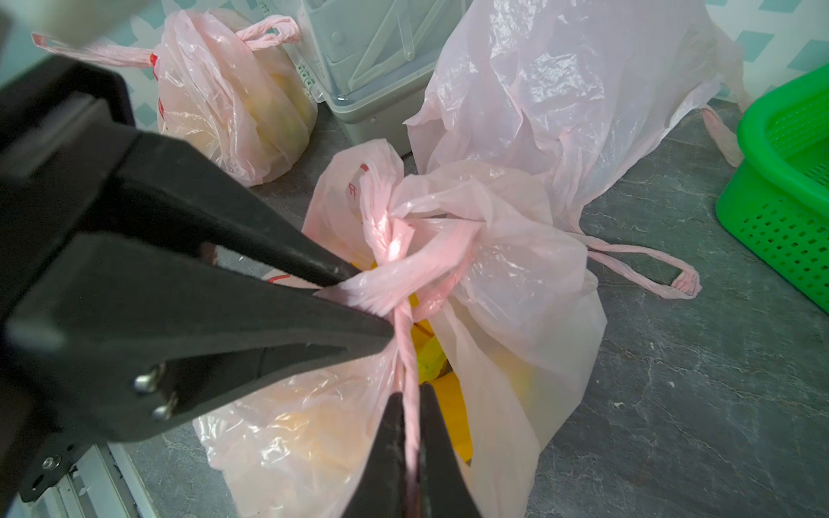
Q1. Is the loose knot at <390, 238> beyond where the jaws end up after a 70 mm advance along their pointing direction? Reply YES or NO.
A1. NO.

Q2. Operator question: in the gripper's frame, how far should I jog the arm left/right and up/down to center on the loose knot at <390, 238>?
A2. 8 mm to the left, then 42 mm up.

